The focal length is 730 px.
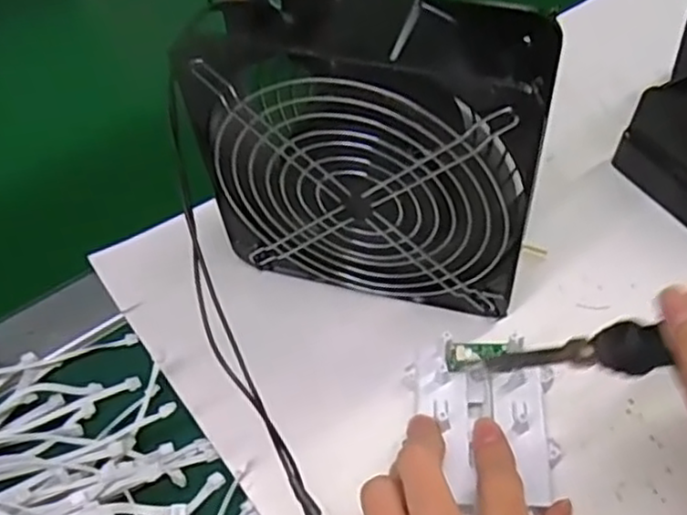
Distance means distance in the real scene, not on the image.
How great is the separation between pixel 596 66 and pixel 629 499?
33.7cm

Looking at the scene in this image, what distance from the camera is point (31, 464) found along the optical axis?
0.331 meters

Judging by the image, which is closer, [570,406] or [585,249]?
[570,406]

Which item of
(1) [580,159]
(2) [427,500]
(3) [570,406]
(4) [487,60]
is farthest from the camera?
(1) [580,159]

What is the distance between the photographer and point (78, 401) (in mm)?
357

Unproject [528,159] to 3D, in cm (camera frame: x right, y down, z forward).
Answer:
(7.4, -3.9, 28.6)

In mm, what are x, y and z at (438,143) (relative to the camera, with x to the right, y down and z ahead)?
(37, -45, 285)

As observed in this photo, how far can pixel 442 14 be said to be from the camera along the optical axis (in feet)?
0.974

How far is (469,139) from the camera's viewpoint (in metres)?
0.280

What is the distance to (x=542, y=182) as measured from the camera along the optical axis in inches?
17.23

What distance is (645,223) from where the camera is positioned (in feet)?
1.343

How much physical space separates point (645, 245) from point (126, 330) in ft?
0.940

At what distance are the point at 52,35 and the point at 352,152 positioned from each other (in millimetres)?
929

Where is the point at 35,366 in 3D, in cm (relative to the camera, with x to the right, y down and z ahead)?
(-15.3, 5.5, 37.1)

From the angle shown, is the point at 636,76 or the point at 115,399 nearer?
the point at 115,399

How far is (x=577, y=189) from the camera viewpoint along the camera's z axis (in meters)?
0.429

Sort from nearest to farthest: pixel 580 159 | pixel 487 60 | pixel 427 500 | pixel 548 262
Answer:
pixel 427 500
pixel 487 60
pixel 548 262
pixel 580 159

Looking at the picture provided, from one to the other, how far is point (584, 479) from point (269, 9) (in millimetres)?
250

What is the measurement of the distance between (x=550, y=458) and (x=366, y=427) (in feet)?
0.281

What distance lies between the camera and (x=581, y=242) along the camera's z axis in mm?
404

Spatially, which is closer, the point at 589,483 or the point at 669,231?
the point at 589,483

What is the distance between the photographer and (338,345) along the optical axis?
0.371 meters

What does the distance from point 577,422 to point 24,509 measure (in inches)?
9.60
